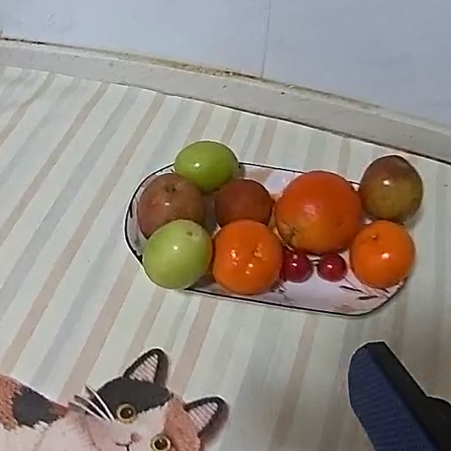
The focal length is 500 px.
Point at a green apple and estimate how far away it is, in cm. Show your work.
Pixel: (176, 254)
Opposite edges: (143, 254), (212, 254)
Span in pixels = 212 - 143 = 69 px
Physical span: about 5.5 cm
Distance from the camera = focal length * physical span / span in pixels = 500 * 5.5 / 69 = 39.9 cm
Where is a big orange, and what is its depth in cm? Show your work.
Pixel: (319, 209)
Opposite edges: (318, 170), (318, 254)
Span in pixels = 254 - 170 = 84 px
Physical span: about 7.5 cm
Distance from the camera = focal length * physical span / span in pixels = 500 * 7.5 / 84 = 44.6 cm
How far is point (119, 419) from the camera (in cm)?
38.2
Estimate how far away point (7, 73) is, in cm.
67.9
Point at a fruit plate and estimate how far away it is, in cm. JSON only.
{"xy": [347, 297], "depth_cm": 43.0}
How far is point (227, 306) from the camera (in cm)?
44.5
